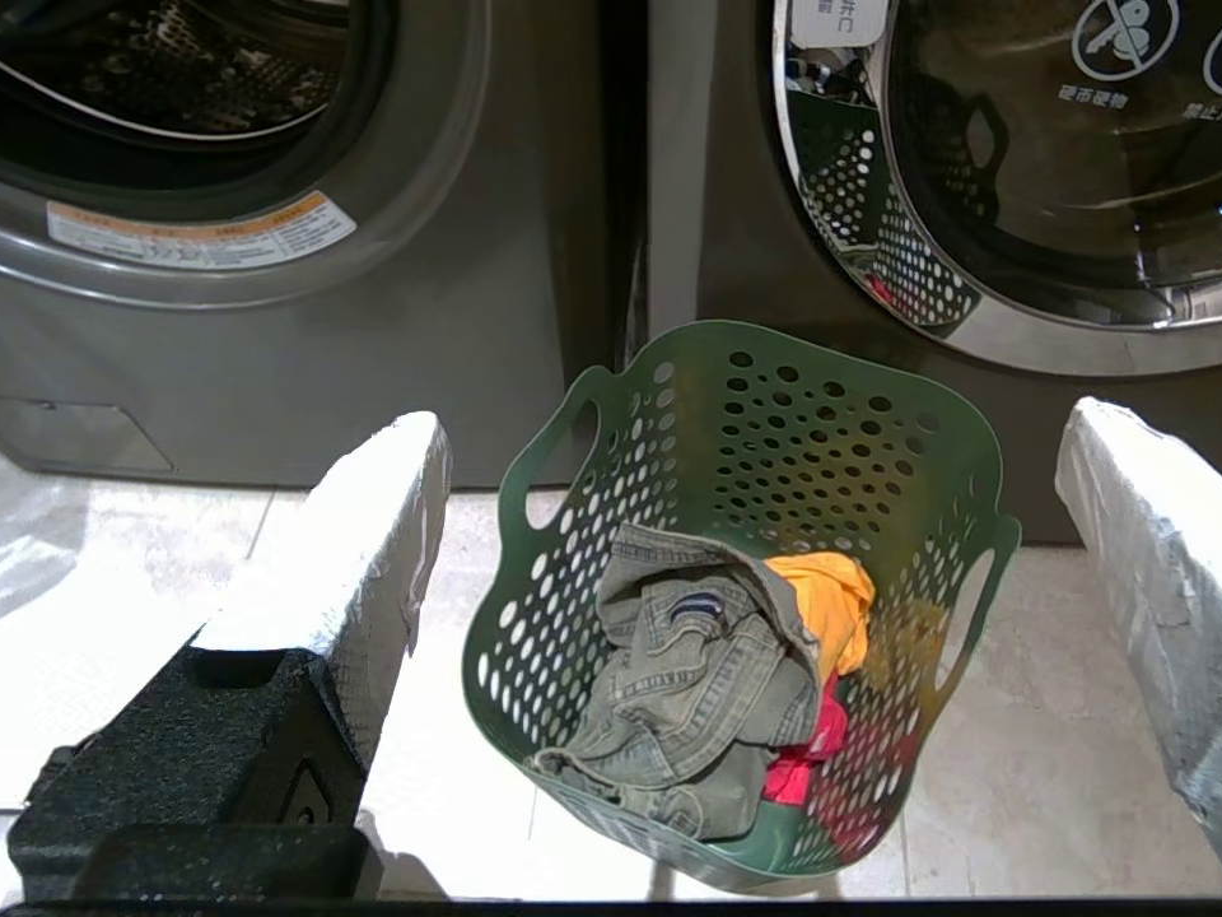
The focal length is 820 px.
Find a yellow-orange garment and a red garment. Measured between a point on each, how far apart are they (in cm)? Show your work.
Yellow-orange garment: at (830, 581), depth ≈ 75.9 cm
Red garment: at (791, 768), depth ≈ 73.4 cm
Offset across the image ≈ 16.9 cm
Depth offset = 75.9 − 73.4 = 2.5 cm
Distance = √(offset across the image² + depth offset²) = √(16.9² + 2.5²) = 17.1 cm
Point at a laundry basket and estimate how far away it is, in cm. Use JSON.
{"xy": [784, 450], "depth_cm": 75.8}
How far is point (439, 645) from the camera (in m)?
0.83
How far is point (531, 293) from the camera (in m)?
0.68
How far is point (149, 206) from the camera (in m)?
0.65
